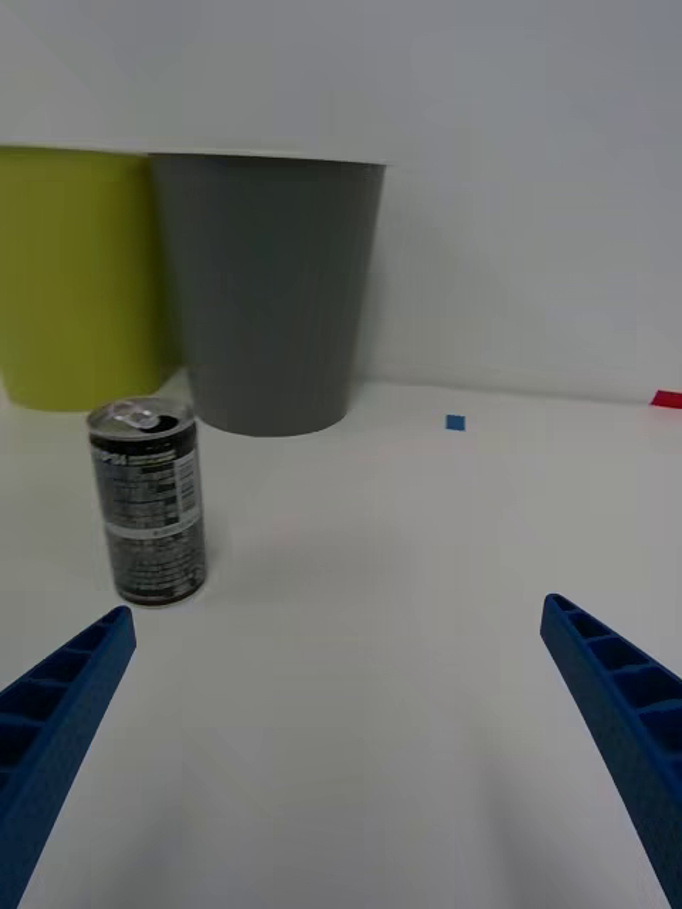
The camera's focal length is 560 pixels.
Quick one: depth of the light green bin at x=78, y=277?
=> 19.1 in
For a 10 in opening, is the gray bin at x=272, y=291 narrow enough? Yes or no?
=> Yes
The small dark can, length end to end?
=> 4.4 in
